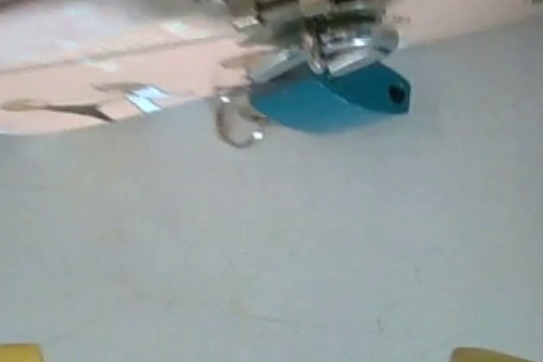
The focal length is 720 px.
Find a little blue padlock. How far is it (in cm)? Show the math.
Pixel: (309, 103)
Opposite edges: (251, 104), (408, 96)
Apparent size = √((408 - 251)² + (104 - 96)²) = 157 px
Physical size ≈ 3.2 cm
Distance = focal length · physical size / apparent size = 720 · 3.2 / 157 = 14.7 cm
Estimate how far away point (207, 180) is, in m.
0.184
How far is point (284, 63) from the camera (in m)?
0.137
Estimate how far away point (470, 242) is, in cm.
15.4
